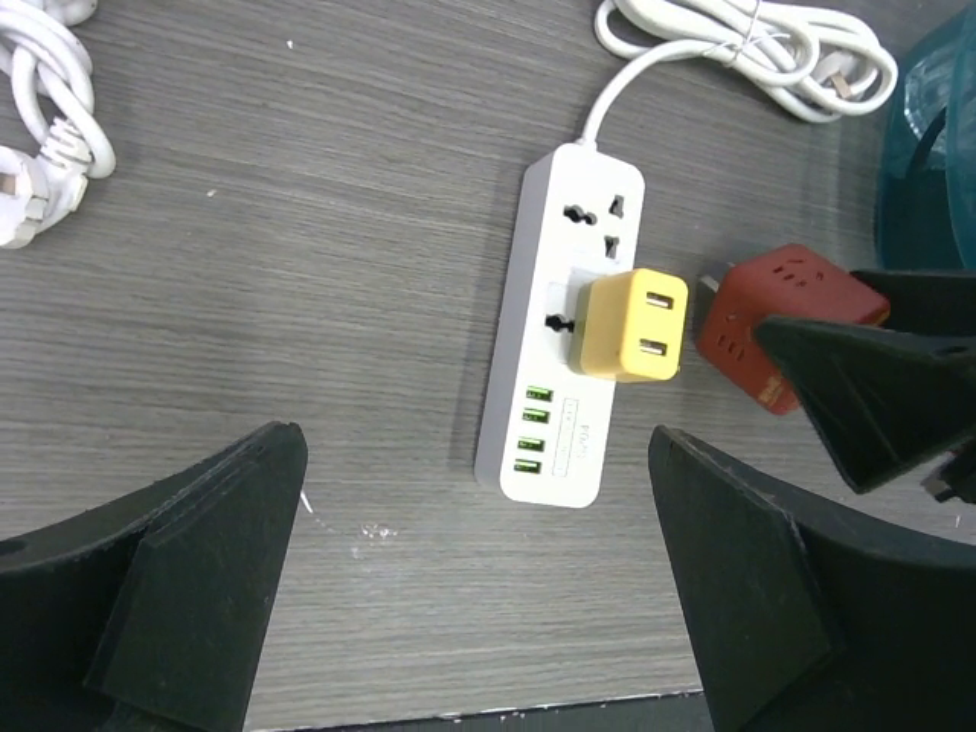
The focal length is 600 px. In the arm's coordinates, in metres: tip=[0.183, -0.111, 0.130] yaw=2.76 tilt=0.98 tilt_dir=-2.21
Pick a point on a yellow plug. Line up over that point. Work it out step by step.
Yellow plug: at (629, 331)
Going straight down, the gripper lands at: (379, 424)
Offset right in the picture ≈ 0.076 m
Offset up in the picture ≈ 0.036 m
Picture right, in the arm's axes = (cos(yaw), sin(yaw)) = (cos(2.76), sin(2.76)) = (-0.928, 0.372)
Picture up, in the arm's axes = (-sin(yaw), cos(yaw)) = (-0.372, -0.928)
Move = offset right * picture right + offset up * picture up = 0.076 * (-0.928, 0.372) + 0.036 * (-0.372, -0.928) = (-0.084, -0.005) m
New position = tip + move = (0.183, -0.111) + (-0.084, -0.005) = (0.099, -0.116) m
Length of the move = sqrt((-0.084)^2 + (-0.005)^2) = 0.084 m
Lined up before the move (within 0.02 m)? 0.084 >= 0.02, so no
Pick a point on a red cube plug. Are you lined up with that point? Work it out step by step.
Red cube plug: at (790, 281)
Going straight down, the gripper lands at: (379, 424)
Offset right in the picture ≈ 0.175 m
Offset up in the picture ≈ 0.066 m
Picture right, in the arm's axes = (cos(yaw), sin(yaw)) = (cos(2.76), sin(2.76)) = (-0.928, 0.372)
Picture up, in the arm's axes = (-sin(yaw), cos(yaw)) = (-0.372, -0.928)
Move = offset right * picture right + offset up * picture up = 0.175 * (-0.928, 0.372) + 0.066 * (-0.372, -0.928) = (-0.187, 0.004) m
New position = tip + move = (0.183, -0.111) + (-0.187, 0.004) = (-0.004, -0.107) m
Length of the move = sqrt((-0.187)^2 + 0.004^2) = 0.187 m
Lined up (within 0.02 m)? 0.187 >= 0.02, so no
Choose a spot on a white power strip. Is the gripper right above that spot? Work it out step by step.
White power strip: at (577, 224)
Going straight down, the gripper lands at: (379, 424)
Offset right in the picture ≈ 0.079 m
Offset up in the picture ≈ 0.088 m
Picture right, in the arm's axes = (cos(yaw), sin(yaw)) = (cos(2.76), sin(2.76)) = (-0.928, 0.372)
Picture up, in the arm's axes = (-sin(yaw), cos(yaw)) = (-0.372, -0.928)
Move = offset right * picture right + offset up * picture up = 0.079 * (-0.928, 0.372) + 0.088 * (-0.372, -0.928) = (-0.106, -0.052) m
New position = tip + move = (0.183, -0.111) + (-0.106, -0.052) = (0.077, -0.163) m
Length of the move = sqrt((-0.106)^2 + (-0.052)^2) = 0.118 m
Lined up (within 0.02 m)? 0.118 >= 0.02, so no
